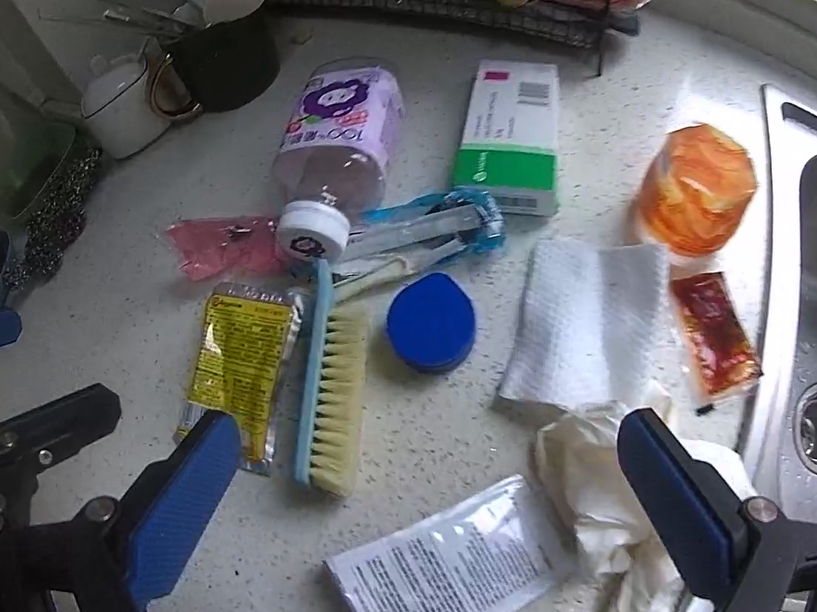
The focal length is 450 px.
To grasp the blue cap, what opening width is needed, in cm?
about 4.2 cm
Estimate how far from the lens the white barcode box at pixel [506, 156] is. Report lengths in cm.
about 23.9 cm
